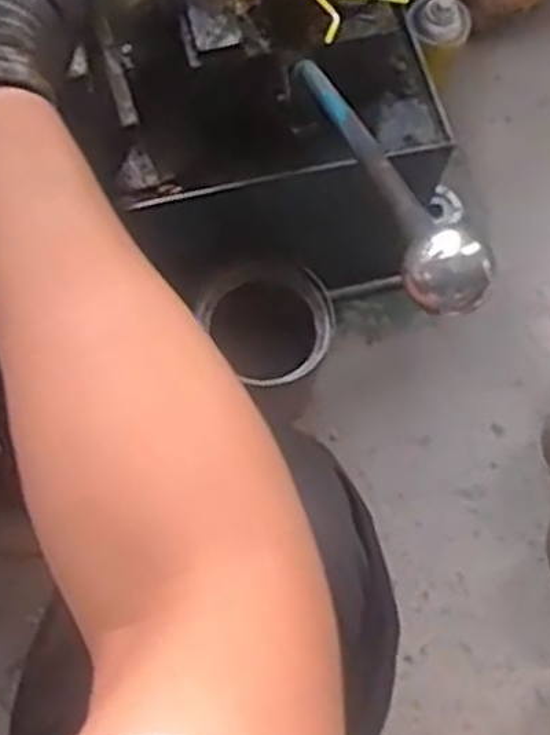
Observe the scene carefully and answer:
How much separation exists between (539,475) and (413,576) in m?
0.163

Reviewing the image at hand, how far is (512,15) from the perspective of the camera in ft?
3.613

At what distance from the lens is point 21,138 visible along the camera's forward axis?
396 millimetres

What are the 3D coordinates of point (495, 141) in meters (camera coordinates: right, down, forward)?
(0.240, -0.247, 1.043)

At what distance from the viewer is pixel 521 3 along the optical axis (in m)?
1.097

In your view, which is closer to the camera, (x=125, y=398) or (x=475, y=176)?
(x=125, y=398)

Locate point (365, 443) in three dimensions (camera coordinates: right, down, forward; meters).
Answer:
(0.091, 0.077, 0.984)

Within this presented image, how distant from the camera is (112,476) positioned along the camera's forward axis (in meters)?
0.369

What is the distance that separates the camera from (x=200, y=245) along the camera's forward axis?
2.675 ft

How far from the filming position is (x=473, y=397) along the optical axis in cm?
99.0

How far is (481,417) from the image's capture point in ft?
3.229

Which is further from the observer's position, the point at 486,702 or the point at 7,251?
the point at 486,702

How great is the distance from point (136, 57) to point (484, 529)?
1.800 ft

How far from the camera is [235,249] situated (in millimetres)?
828

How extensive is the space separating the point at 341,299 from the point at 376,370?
0.083 m

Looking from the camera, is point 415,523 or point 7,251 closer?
point 7,251

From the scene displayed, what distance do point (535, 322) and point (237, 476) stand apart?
736 millimetres

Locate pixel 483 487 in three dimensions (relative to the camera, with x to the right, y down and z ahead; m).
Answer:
(0.206, 0.119, 0.967)

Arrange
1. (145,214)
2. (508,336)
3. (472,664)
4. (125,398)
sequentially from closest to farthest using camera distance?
(125,398) → (145,214) → (472,664) → (508,336)

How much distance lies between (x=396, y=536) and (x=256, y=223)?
0.345m

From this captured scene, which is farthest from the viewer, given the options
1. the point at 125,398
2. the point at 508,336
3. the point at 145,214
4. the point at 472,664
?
the point at 508,336

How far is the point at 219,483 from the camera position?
34.7 centimetres

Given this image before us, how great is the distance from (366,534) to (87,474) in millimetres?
171
